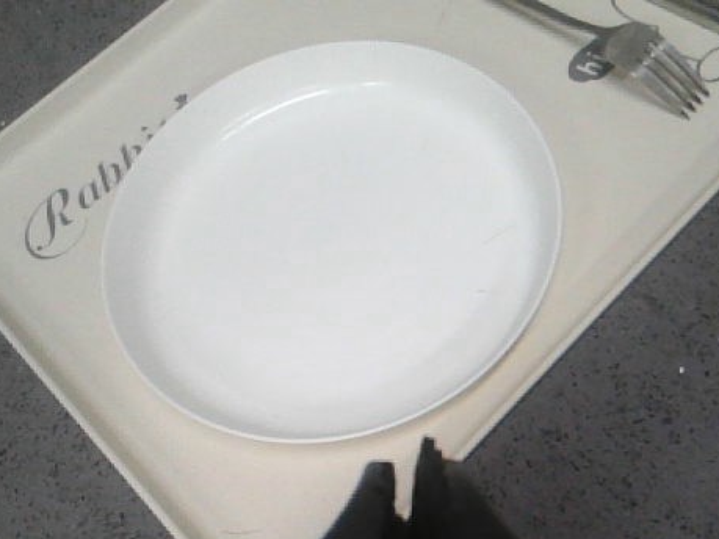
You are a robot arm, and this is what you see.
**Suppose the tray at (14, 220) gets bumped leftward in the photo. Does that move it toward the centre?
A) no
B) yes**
A) no

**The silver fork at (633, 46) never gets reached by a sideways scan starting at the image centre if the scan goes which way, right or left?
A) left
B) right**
A) left

